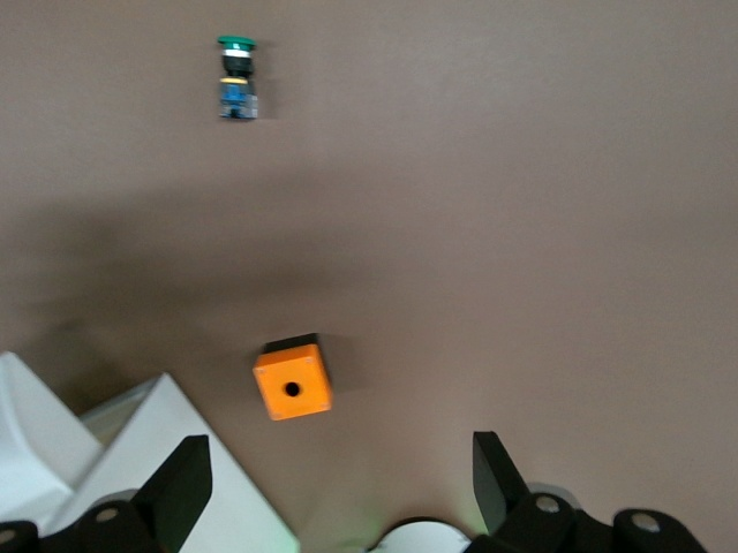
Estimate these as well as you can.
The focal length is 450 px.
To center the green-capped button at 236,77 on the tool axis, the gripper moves 5 inches left and 9 inches up.
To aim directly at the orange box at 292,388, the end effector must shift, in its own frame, down.
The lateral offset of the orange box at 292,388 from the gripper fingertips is 3 inches left.
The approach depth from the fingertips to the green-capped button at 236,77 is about 13 inches.
